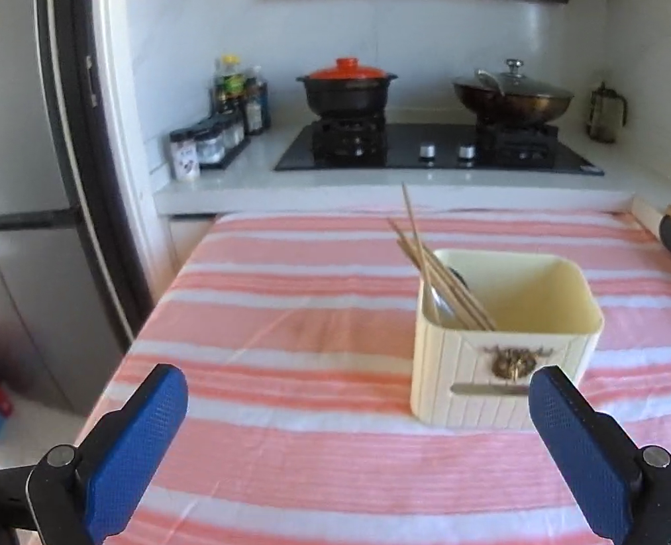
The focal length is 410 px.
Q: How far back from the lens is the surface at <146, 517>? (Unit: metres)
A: ~0.287 m
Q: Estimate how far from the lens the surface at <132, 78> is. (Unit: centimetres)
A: ~66.3 cm
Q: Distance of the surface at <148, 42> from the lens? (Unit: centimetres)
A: ~69.9 cm
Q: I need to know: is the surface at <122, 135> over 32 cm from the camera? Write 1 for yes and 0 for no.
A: 1
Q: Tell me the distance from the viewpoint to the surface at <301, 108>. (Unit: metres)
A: ~1.237 m
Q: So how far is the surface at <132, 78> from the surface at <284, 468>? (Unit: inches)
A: ~28.7 in
